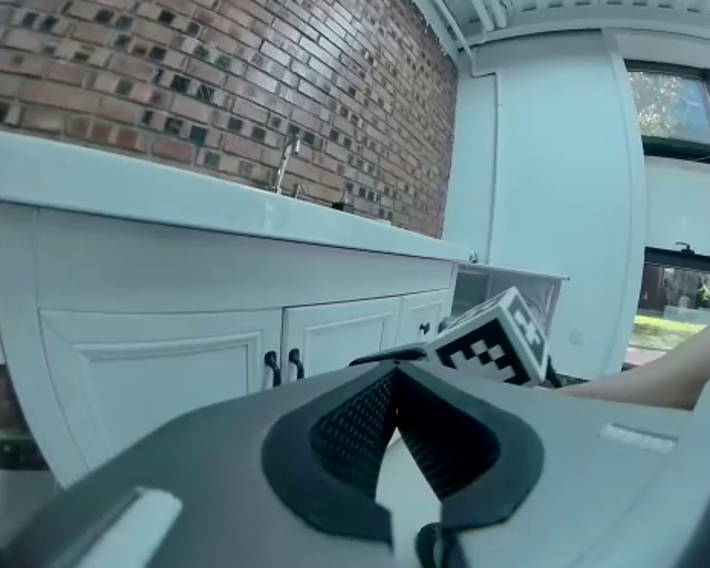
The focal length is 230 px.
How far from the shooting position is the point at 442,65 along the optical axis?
4.072ft

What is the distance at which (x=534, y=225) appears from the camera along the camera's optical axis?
3.877ft

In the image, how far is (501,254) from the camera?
1356 mm

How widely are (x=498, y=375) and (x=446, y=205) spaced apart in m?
1.756

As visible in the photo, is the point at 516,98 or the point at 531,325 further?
the point at 516,98

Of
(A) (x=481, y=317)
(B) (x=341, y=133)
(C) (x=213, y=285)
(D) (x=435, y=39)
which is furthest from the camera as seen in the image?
(D) (x=435, y=39)

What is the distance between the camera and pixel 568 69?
78.9 centimetres

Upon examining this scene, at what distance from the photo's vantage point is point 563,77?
0.834 metres

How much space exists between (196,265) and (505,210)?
5.501ft

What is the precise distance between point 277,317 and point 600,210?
172.7 centimetres

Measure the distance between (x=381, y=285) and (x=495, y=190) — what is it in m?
1.433

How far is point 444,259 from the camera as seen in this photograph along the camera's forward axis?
0.617 metres

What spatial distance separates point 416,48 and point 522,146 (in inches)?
39.90

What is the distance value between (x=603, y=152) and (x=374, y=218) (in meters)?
1.562

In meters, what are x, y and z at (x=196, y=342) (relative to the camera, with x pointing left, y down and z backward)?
(0.187, 0.072, -0.256)

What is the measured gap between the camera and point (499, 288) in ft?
4.294

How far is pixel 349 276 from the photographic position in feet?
1.318

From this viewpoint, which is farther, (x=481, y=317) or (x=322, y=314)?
(x=322, y=314)

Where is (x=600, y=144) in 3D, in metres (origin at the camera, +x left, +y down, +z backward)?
(-1.544, -0.848, -0.787)

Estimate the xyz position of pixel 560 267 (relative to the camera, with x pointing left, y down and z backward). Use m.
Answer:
(-1.264, -0.064, -1.088)

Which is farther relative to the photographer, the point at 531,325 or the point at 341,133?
the point at 341,133

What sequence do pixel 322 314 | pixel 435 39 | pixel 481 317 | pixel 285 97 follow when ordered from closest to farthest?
pixel 481 317 → pixel 322 314 → pixel 285 97 → pixel 435 39

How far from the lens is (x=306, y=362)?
37.8 centimetres
